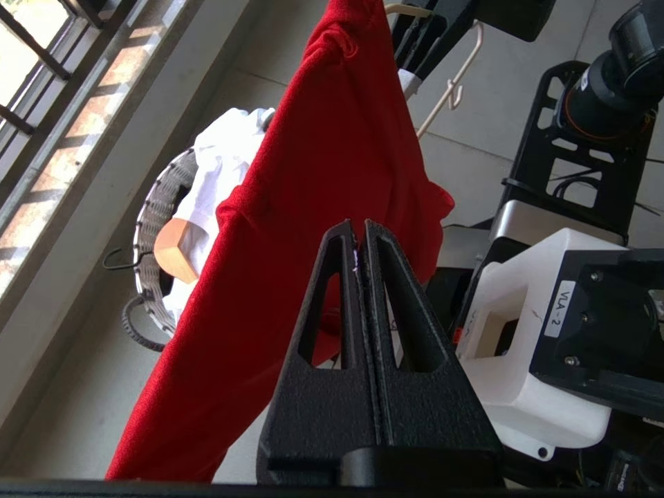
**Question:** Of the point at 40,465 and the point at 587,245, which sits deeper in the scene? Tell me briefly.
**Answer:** Looks like the point at 40,465.

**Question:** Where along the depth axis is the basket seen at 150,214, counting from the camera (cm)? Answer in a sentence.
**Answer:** It's roughly 80 centimetres from the lens.

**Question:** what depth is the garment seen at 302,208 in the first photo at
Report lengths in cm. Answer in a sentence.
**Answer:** It's roughly 18 centimetres from the lens.

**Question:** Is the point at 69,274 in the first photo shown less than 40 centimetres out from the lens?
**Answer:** no

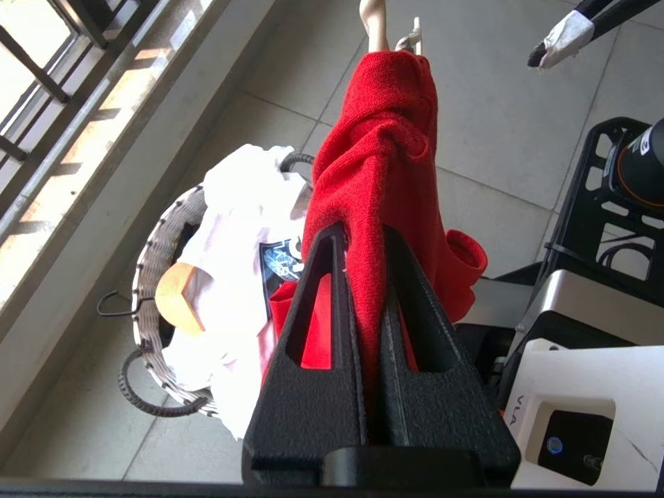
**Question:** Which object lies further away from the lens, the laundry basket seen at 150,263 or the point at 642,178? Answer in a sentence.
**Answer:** I'd go with the laundry basket seen at 150,263.

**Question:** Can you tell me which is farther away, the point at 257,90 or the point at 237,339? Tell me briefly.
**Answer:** Farther: the point at 257,90

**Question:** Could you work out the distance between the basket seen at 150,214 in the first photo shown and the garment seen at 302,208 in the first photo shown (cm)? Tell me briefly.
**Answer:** 69 centimetres or so.

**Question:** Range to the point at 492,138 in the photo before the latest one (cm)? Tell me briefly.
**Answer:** Roughly 114 centimetres.

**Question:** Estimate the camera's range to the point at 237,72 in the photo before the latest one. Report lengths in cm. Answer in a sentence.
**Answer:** It's 127 centimetres away.

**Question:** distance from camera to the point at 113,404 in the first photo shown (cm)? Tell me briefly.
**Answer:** Approximately 103 centimetres.

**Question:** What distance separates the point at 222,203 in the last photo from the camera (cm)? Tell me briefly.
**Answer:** Looks like 72 centimetres.

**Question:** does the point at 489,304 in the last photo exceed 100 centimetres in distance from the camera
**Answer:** no

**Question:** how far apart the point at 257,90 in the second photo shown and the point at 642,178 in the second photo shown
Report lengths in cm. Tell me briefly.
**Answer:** approx 97 centimetres

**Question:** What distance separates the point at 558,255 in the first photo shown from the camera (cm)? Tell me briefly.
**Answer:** 34 centimetres from the camera.

